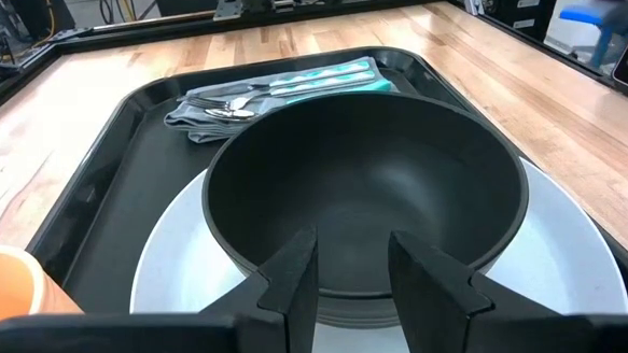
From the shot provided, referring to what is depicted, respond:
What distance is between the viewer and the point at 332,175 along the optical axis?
0.796ft

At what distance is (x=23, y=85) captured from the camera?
1.733ft

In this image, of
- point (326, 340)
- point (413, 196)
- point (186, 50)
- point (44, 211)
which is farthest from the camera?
point (186, 50)

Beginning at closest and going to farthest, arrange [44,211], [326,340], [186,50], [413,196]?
[326,340] < [413,196] < [44,211] < [186,50]

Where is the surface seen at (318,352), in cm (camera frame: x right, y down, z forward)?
(0.2, 8.9, 17.3)

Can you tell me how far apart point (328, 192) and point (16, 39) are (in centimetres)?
438.0

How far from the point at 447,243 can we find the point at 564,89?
284mm

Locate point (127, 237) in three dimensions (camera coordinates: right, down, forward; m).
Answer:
(-0.144, 0.047, 0.272)

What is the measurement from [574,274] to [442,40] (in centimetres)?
41.5

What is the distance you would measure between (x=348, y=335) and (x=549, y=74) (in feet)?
1.251

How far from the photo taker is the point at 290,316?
59 millimetres

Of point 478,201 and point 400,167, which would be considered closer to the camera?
point 478,201

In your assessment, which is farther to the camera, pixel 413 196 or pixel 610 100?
pixel 610 100

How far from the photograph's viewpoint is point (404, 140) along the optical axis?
225mm

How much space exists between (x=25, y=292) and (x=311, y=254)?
0.143 metres

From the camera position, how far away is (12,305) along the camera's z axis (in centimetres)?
15.5

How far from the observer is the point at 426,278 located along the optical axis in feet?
0.243

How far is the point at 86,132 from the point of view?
1.310 ft

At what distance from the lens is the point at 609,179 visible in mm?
256

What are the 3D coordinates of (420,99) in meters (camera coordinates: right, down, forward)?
(0.064, -0.046, 0.207)

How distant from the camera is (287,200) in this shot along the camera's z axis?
0.740ft

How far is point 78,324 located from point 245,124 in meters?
0.306

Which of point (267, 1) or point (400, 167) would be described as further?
point (267, 1)
